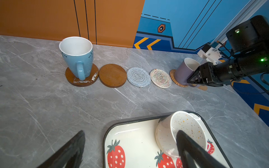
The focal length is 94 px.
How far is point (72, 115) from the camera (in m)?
0.265
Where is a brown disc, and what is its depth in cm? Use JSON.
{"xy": [71, 78], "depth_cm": 31.7}
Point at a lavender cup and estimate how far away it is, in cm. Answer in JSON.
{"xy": [182, 71], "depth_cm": 40.8}
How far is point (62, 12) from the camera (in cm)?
37.5
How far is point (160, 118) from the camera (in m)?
0.310
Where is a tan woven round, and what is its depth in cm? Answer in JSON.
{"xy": [172, 75], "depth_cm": 46.8}
